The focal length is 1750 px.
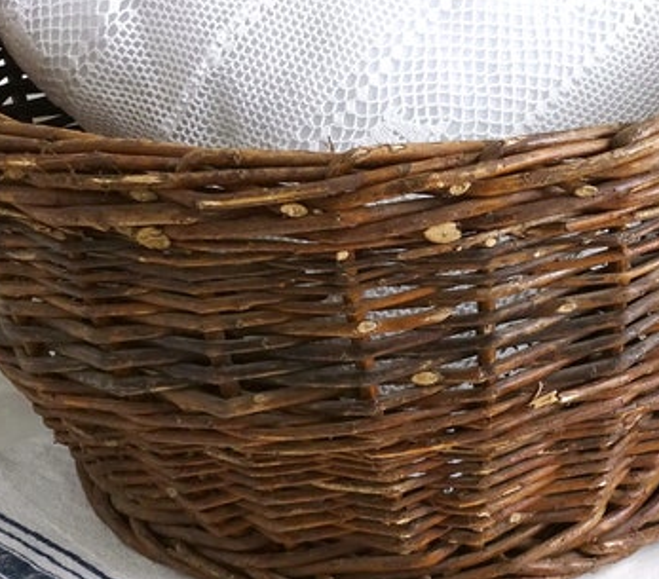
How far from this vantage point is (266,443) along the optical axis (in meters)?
0.74

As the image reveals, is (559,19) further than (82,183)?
Yes

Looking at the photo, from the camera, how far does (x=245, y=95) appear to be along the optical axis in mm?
831

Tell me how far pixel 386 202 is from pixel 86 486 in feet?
1.01

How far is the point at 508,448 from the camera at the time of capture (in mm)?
753

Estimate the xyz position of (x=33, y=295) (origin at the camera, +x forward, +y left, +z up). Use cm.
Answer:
(75, 13, 0)

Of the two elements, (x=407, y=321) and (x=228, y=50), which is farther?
(x=228, y=50)

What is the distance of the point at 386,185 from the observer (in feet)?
2.15

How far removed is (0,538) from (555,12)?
386mm

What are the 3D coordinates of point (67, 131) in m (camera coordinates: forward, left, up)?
(0.70, 0.11, 0.06)

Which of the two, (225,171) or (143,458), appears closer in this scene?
(225,171)

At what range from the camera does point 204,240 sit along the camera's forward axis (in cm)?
68

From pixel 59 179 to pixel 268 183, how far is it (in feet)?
0.30

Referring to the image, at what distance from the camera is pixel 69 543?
35.2 inches

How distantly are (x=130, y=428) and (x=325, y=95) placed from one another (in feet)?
0.58

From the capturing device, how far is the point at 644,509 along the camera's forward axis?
854 millimetres

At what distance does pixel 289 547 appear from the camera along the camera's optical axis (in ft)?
2.66

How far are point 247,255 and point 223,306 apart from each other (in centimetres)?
3

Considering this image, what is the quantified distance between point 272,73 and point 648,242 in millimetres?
208

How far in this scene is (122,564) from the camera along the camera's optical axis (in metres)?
0.87

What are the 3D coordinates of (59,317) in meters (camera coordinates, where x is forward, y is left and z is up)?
(0.76, 0.12, -0.01)
